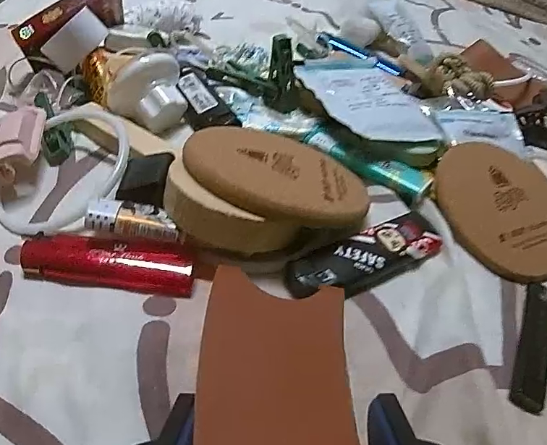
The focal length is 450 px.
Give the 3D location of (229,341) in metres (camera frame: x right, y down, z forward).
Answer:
(-0.013, 0.034, 0.125)

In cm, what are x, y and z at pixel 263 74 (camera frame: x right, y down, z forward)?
(-0.7, -11.1, 31.9)

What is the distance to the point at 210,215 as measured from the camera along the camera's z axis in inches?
7.18

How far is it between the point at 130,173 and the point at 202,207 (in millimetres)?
49

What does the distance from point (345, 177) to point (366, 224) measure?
29mm

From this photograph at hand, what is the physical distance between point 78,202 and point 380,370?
166 mm

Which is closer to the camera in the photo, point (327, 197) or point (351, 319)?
point (351, 319)

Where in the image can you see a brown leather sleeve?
(280, 433)

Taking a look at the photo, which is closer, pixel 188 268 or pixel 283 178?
pixel 188 268

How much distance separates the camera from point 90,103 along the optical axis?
272 mm

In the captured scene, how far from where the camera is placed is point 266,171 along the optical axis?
0.686 feet

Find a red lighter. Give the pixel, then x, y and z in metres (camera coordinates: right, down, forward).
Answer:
(106, 263), at (-0.071, 0.016, 0.181)

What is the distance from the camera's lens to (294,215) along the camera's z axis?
0.612ft

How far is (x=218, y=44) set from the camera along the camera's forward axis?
38.2 centimetres

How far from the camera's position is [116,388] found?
0.477 ft

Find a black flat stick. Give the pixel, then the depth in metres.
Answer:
(533, 346), 0.177 metres

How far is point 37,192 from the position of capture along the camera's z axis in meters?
0.220

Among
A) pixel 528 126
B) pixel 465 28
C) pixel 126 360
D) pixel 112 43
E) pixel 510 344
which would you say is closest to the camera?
pixel 126 360

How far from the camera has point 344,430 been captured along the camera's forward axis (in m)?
0.101

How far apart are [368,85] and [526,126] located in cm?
16.9
